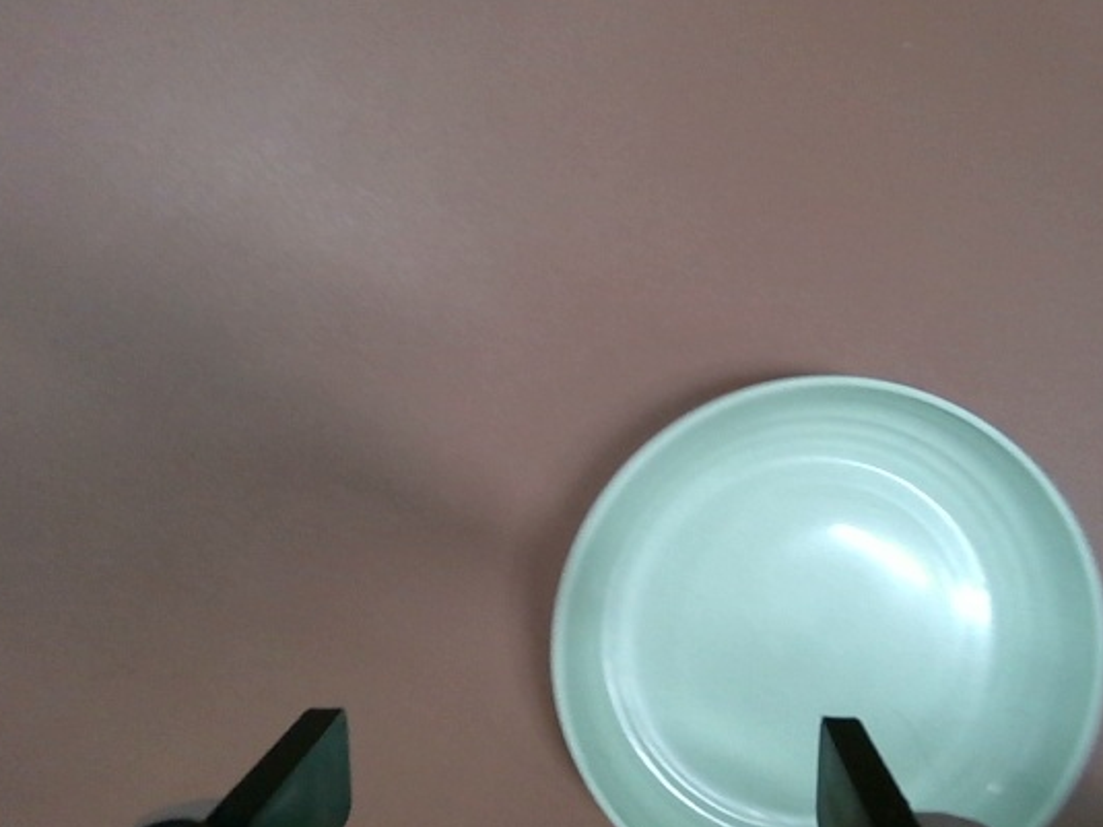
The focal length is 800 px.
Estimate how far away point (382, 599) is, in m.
0.311
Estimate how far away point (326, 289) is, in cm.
30.8
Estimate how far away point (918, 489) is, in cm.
29.9
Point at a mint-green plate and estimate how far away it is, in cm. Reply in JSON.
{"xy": [836, 640], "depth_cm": 30.3}
